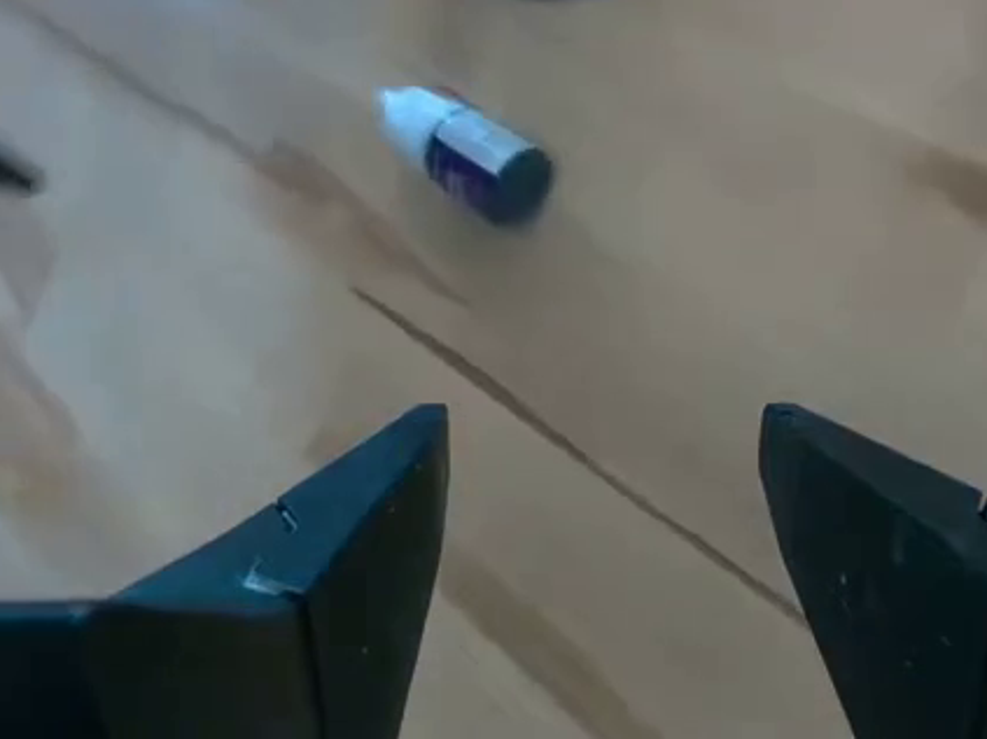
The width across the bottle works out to 2cm.
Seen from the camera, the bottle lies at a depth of 16cm.
